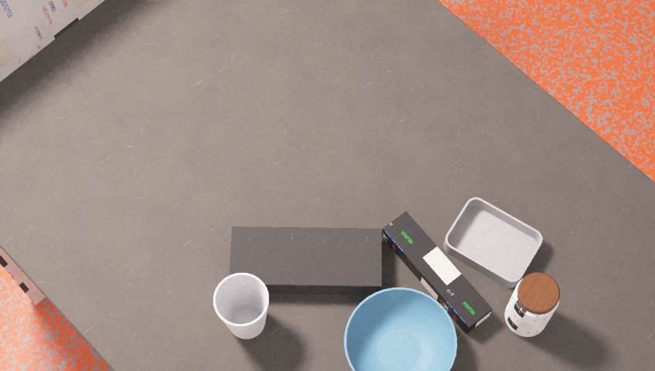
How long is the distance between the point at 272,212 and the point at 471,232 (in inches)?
12.06

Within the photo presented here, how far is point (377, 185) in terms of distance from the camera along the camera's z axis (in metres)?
1.73

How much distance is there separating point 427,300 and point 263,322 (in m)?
0.24

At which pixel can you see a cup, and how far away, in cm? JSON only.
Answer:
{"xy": [242, 304], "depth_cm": 164.8}

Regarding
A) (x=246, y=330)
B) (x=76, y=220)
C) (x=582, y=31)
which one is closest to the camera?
(x=246, y=330)

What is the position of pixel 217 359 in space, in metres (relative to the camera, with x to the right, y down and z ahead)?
(-0.161, 0.254, 1.625)

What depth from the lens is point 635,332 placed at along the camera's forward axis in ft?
5.37

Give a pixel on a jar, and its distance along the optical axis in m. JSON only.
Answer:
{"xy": [532, 304], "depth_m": 1.525}

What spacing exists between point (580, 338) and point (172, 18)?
0.83 meters

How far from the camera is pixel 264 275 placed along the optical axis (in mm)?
1630

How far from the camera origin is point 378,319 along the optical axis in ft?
5.36

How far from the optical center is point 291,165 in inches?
68.76

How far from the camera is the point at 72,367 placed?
2449mm

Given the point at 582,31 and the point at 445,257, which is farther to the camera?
the point at 582,31

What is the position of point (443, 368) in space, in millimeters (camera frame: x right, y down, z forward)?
(165, 260, 1584)

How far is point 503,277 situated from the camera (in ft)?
5.38

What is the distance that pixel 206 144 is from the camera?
5.781 feet

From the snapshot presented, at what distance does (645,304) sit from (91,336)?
820 millimetres

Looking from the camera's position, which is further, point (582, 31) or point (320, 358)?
point (582, 31)
